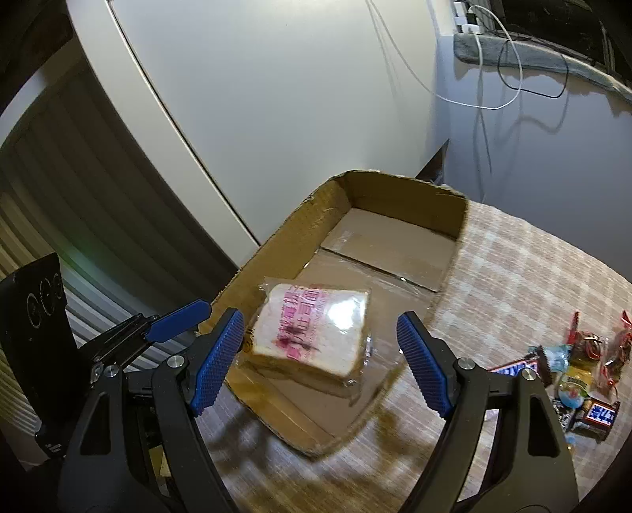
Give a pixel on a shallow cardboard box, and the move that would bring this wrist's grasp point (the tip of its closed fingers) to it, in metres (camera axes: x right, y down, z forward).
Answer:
(415,197), offset (0.109, -0.095, 0.125)

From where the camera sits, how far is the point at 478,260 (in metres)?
0.223

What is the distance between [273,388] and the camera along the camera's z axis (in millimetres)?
205

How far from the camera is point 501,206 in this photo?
609 millimetres

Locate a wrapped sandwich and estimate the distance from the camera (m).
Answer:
(316, 328), 0.193 m

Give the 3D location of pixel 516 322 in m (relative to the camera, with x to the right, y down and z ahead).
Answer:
(0.191, 0.069, 0.167)

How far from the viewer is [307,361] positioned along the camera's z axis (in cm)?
18.3

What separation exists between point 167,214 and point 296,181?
0.677 feet

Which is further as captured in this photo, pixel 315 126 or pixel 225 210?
pixel 315 126

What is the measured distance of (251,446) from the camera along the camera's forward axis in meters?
0.173

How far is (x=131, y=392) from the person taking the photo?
0.172ft

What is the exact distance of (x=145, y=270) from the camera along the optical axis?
330 mm

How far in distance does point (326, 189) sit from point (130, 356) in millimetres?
271

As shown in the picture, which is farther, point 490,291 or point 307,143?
point 307,143

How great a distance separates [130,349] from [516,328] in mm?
327

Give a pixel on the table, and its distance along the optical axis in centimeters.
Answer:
(514, 268), 19.8 centimeters

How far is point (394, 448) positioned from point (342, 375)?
3.27 inches

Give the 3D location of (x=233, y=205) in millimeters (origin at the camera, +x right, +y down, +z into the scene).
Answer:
(-97, -52, 267)

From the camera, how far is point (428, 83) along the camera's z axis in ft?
1.400

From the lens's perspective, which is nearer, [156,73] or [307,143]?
[156,73]
